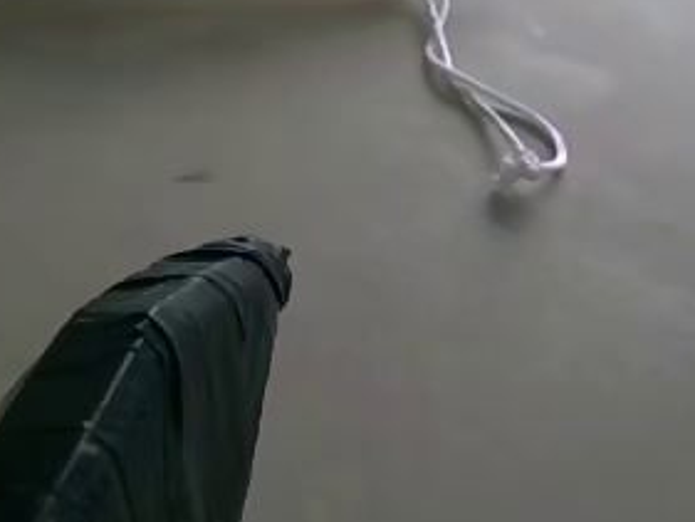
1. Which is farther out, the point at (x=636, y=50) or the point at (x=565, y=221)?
point at (x=636, y=50)
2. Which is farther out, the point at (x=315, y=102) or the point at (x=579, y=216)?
point at (x=315, y=102)
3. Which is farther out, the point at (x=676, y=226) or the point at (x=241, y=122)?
point at (x=241, y=122)
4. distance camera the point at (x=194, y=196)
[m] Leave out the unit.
0.28
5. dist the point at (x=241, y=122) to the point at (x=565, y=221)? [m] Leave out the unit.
0.10
